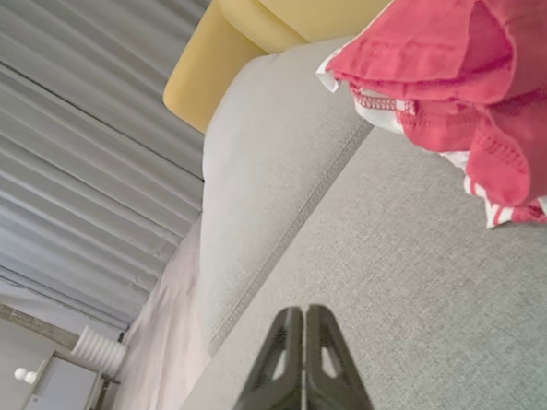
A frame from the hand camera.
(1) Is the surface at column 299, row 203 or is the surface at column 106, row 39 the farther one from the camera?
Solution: The surface at column 106, row 39.
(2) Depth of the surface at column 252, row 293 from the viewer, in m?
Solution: Around 0.624 m.
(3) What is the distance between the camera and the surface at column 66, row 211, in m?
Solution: Around 3.756 m.
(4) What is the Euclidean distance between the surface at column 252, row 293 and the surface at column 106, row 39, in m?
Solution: Around 3.304 m.
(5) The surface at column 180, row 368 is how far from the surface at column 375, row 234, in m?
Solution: Around 1.850 m.
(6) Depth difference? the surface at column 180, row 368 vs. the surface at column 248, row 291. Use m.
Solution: Around 1.308 m.
